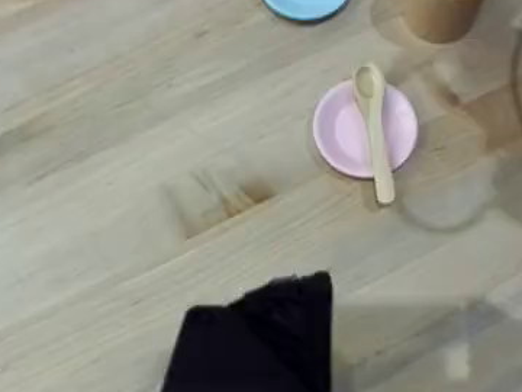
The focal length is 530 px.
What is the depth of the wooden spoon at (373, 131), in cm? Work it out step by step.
Physical size ≈ 11.1 cm
Opposite edges: (367, 63), (380, 204)
Size in pixels = sqrt((380 - 367)^2 + (204 - 63)^2) = 142 px
Depth = focal length * physical size / size in pixels = 530 * 11.1 / 142 = 41.4 cm
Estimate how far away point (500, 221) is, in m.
0.404
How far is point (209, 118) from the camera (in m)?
0.410
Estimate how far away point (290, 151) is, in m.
0.408
